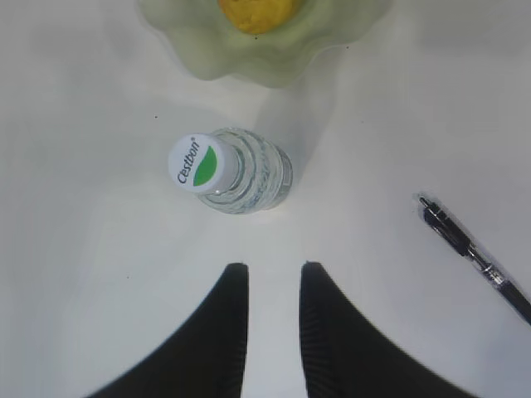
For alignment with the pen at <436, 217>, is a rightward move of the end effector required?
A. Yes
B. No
A
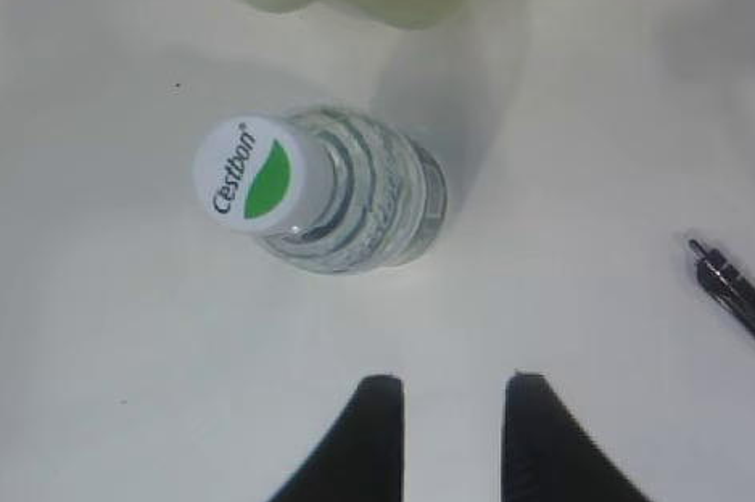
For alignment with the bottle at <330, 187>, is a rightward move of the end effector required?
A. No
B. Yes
A
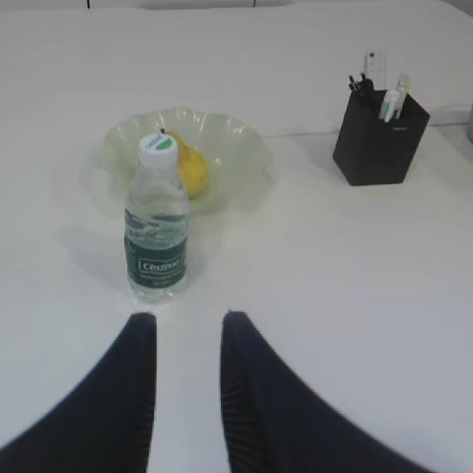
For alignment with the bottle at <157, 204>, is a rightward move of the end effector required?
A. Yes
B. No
B
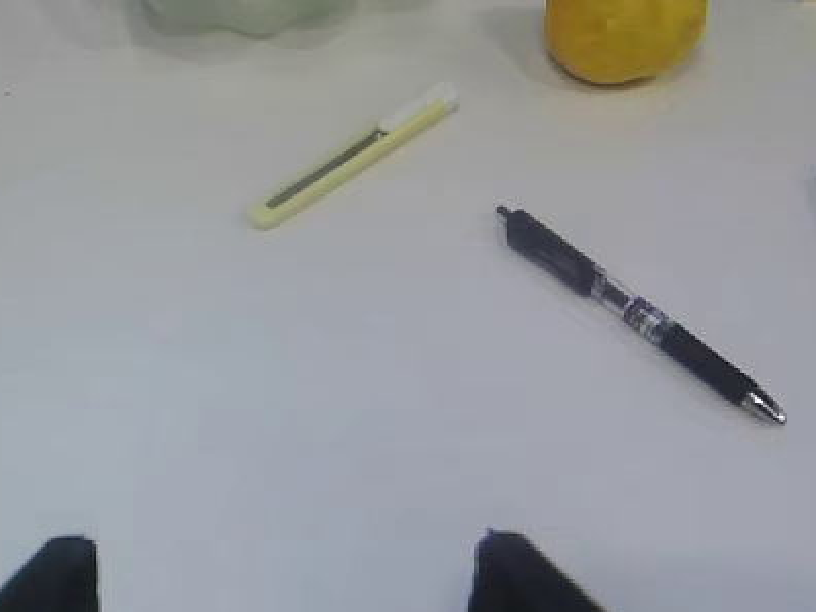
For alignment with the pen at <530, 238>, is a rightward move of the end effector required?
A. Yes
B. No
A
